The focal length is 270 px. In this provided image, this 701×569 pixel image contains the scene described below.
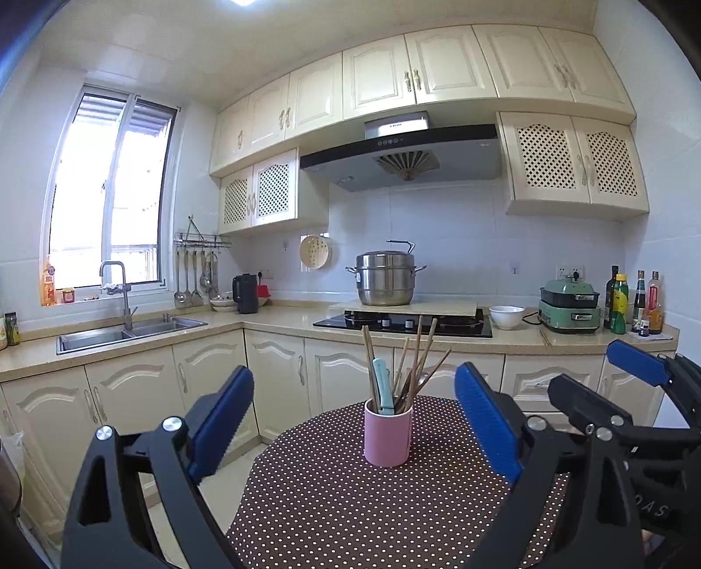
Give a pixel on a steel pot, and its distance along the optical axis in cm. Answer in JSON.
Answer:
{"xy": [386, 278], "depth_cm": 120.2}

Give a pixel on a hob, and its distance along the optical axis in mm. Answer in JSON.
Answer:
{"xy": [404, 323], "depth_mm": 1095}

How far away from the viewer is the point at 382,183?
59.48 inches

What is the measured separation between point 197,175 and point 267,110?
2.294ft

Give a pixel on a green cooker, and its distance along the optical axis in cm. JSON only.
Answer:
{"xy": [569, 309], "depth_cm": 75.7}

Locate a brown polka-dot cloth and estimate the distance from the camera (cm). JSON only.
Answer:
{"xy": [351, 519], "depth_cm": 25.0}

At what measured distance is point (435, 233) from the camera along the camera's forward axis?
145.8 centimetres

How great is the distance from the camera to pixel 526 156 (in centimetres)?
95.0

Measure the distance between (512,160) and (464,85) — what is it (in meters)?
0.432

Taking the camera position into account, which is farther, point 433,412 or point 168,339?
point 168,339

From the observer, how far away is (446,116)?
1119mm

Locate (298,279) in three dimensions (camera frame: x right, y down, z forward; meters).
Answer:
(-0.359, -0.036, 1.869)

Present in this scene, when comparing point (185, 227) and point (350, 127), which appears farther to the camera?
point (185, 227)

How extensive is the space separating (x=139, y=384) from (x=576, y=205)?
2073 millimetres

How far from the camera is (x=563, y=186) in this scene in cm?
88.0

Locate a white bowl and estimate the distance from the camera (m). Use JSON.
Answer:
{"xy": [506, 316], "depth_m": 0.969}

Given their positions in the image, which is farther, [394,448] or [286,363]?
[286,363]

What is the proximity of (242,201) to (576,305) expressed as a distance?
6.433ft

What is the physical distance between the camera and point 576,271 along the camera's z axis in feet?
3.569

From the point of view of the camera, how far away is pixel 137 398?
0.787 m

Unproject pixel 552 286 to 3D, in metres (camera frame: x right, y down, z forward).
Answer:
(0.875, -0.001, 0.935)

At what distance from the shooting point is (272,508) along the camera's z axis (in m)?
0.271

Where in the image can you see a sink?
(126, 334)
